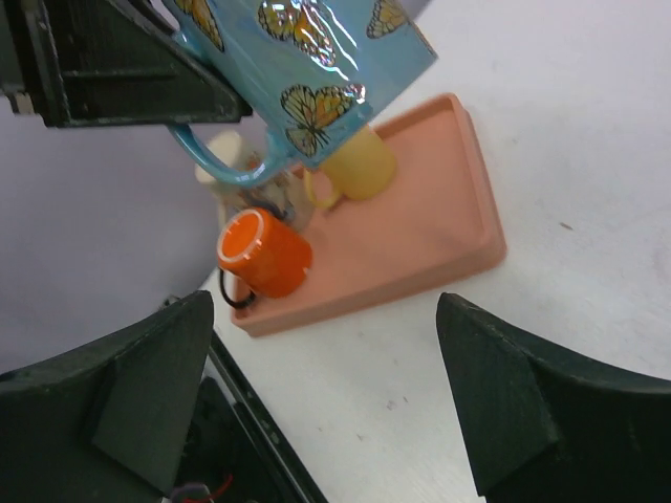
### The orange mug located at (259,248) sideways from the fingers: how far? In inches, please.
Left 3.1 inches

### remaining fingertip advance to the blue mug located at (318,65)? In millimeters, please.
91 millimeters

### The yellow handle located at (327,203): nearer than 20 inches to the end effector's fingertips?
Yes

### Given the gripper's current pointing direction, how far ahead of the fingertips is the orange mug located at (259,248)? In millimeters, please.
216 millimeters

